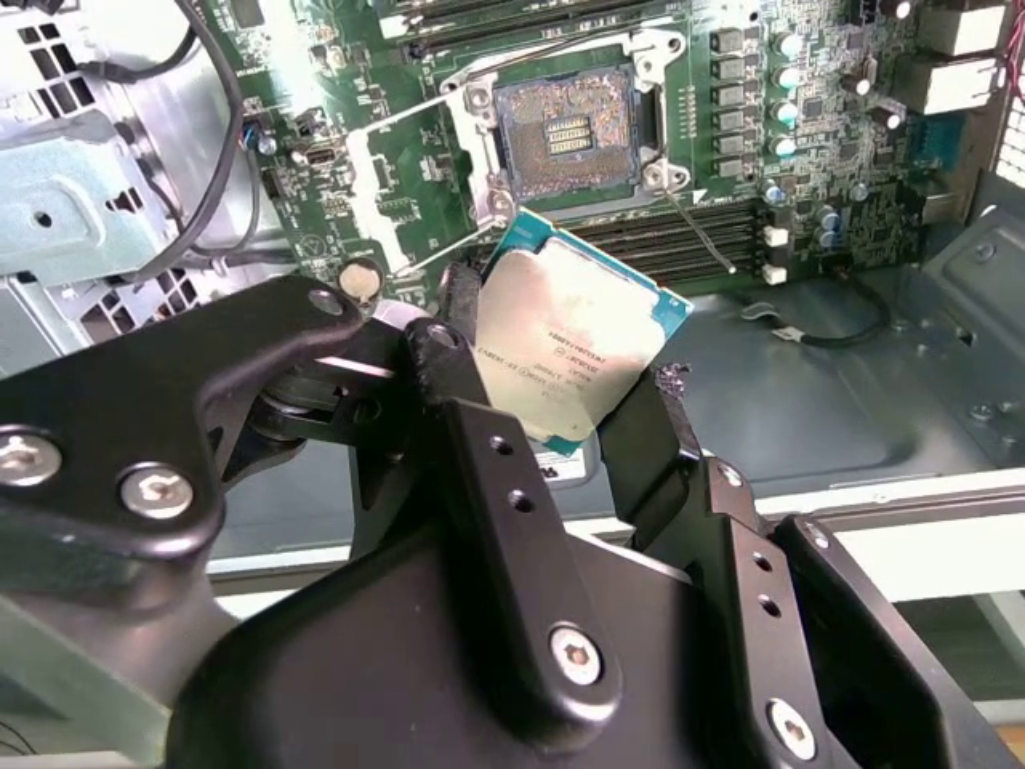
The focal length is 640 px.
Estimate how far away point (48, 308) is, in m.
0.25
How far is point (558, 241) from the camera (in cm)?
13.5
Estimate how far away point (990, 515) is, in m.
0.20
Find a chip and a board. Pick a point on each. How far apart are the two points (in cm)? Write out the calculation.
Chip: pixel (583, 345), depth ≈ 14.3 cm
Board: pixel (401, 152), depth ≈ 28.7 cm
Offset in the image plane ≈ 11.6 cm
Depth offset = 28.7 - 14.3 = 14.4 cm
Distance = sqrt(offset in the image plane^2 + depth offset^2) = sqrt(11.6^2 + 14.4^2) = 18.5 cm
